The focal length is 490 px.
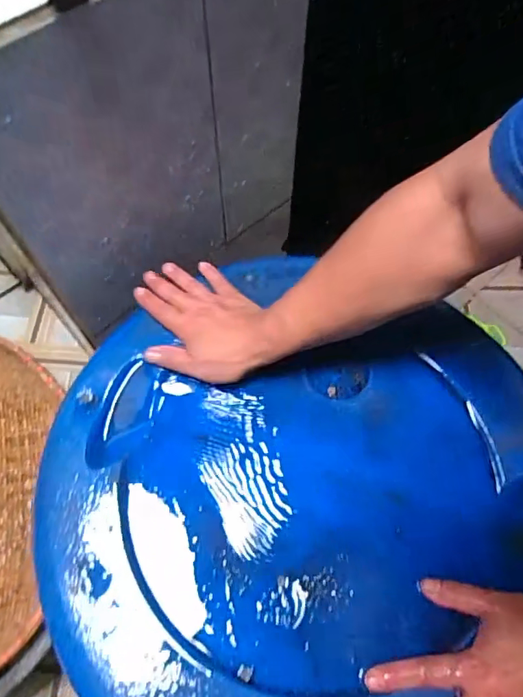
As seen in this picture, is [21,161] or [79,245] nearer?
[21,161]

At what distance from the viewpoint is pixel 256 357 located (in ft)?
1.625

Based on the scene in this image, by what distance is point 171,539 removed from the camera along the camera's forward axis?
46.7 centimetres

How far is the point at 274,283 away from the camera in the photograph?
0.597m

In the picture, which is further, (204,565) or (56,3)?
(204,565)

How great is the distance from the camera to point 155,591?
1.458 ft

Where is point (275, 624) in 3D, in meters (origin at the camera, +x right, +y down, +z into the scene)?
(0.011, 0.242, 0.439)

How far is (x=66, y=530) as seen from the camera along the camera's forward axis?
0.460m

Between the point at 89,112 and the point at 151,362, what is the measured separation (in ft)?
0.818

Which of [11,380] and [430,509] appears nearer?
[430,509]

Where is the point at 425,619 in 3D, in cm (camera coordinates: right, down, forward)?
(14.0, 23.4, 43.8)

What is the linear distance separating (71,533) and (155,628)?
0.115m

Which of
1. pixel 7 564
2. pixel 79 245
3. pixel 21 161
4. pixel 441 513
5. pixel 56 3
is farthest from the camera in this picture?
pixel 7 564

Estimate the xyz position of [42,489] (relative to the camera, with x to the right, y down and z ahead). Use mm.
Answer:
(-218, 140, 482)

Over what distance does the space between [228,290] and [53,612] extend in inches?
14.10

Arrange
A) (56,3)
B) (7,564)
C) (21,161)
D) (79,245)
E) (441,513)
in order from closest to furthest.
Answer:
(56,3), (21,161), (441,513), (79,245), (7,564)

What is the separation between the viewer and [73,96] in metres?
0.416

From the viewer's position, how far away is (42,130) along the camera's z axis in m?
0.418

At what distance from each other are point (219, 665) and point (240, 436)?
20.0 cm

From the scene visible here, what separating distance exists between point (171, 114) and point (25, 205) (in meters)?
0.176

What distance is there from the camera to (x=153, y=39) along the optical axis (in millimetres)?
432

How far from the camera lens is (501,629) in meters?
0.407
